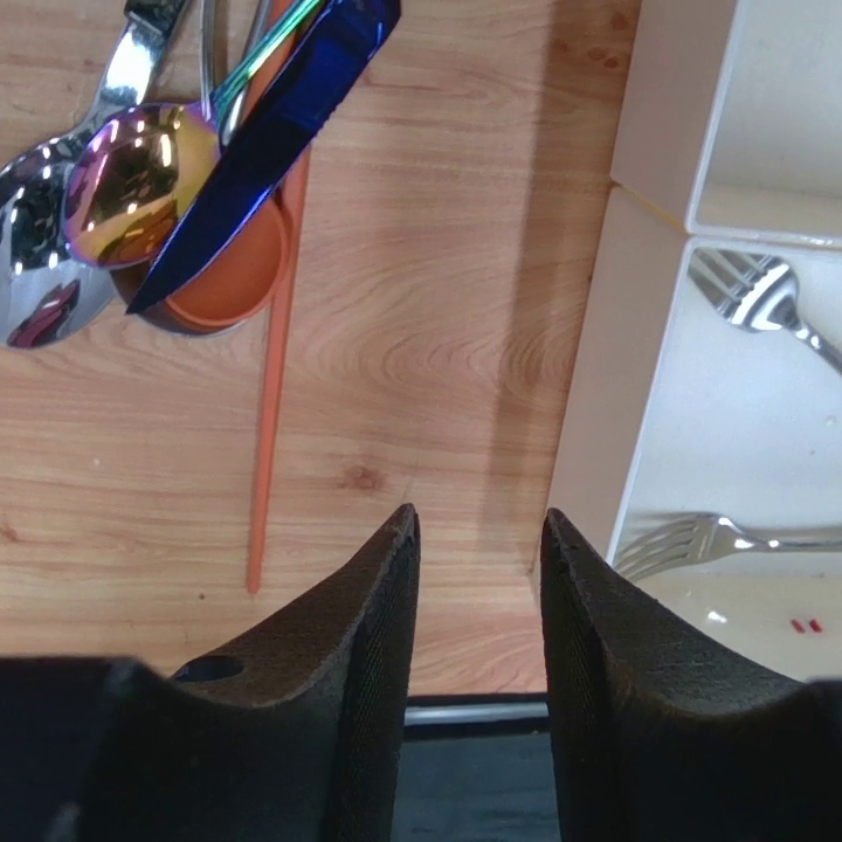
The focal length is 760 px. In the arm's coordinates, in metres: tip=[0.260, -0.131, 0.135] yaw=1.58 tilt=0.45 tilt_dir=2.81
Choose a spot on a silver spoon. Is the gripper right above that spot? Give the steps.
Silver spoon: at (38, 294)
Going straight down, the gripper lands at: (424, 320)
Error right in the image ≈ -0.112 m
Error up in the image ≈ 0.022 m
Image right, in the arm's axes = (cos(yaw), sin(yaw)) = (cos(1.58), sin(1.58)) = (-0.009, 1.000)
Image up, in the arm's axes = (-sin(yaw), cos(yaw)) = (-1.000, -0.009)
Move = error right × image right + error up × image up = -0.112 × (-0.009, 1.000) + 0.022 × (-1.000, -0.009) = (-0.021, -0.112) m
Goal = tip + move = (0.260, -0.131) + (-0.021, -0.112) = (0.239, -0.243) m
Length of the move = √((-0.021)² + (-0.112)²) = 0.114 m
Lined up (within 0.02 m)? 0.114 ≥ 0.02, so no
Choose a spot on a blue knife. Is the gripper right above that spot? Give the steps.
Blue knife: at (220, 200)
Going straight down, the gripper lands at: (424, 320)
Error right in the image ≈ -0.060 m
Error up in the image ≈ 0.046 m
Image right, in the arm's axes = (cos(yaw), sin(yaw)) = (cos(1.58), sin(1.58)) = (-0.009, 1.000)
Image up, in the arm's axes = (-sin(yaw), cos(yaw)) = (-1.000, -0.009)
Move = error right × image right + error up × image up = -0.060 × (-0.009, 1.000) + 0.046 × (-1.000, -0.009) = (-0.045, -0.060) m
Goal = tip + move = (0.260, -0.131) + (-0.045, -0.060) = (0.215, -0.191) m
Length of the move = √((-0.045)² + (-0.060)²) = 0.075 m
Lined up (within 0.02 m)? 0.075 ≥ 0.02, so no
